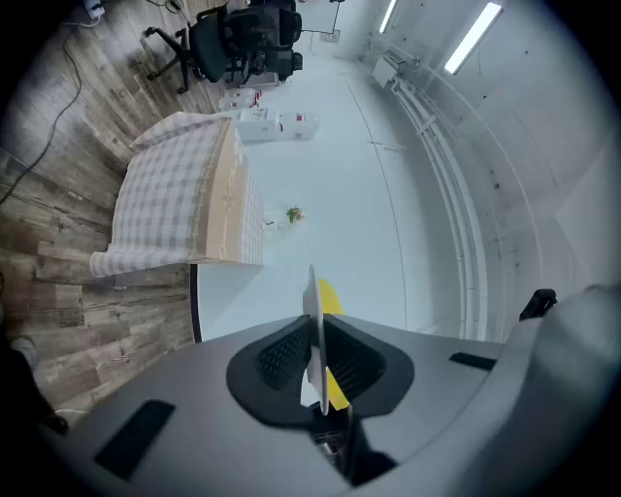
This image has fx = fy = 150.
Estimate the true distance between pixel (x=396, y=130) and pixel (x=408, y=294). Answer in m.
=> I'd say 2.75 m.
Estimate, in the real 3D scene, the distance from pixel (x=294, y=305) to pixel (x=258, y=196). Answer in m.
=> It comes to 0.99 m.
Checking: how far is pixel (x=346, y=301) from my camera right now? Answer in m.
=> Pixel (x=346, y=301) sits about 1.30 m away.
